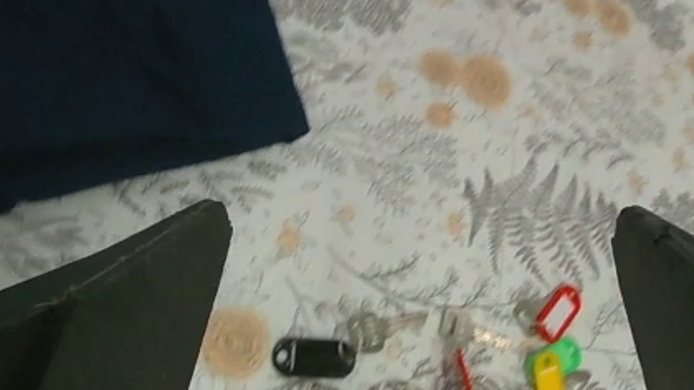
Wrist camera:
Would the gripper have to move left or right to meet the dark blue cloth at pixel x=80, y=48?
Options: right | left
left

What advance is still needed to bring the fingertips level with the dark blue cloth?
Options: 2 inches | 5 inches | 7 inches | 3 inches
7 inches

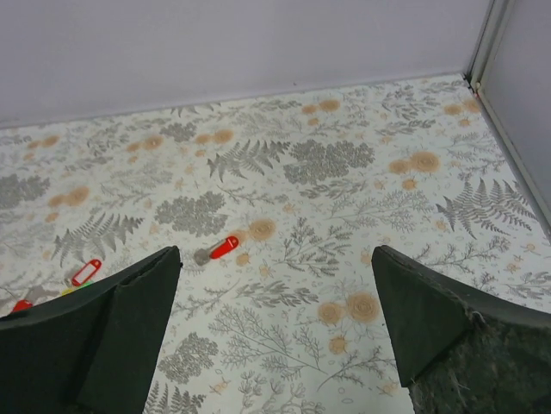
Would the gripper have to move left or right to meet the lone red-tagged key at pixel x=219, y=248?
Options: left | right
left

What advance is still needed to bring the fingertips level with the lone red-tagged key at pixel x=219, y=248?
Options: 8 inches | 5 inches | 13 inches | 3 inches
8 inches

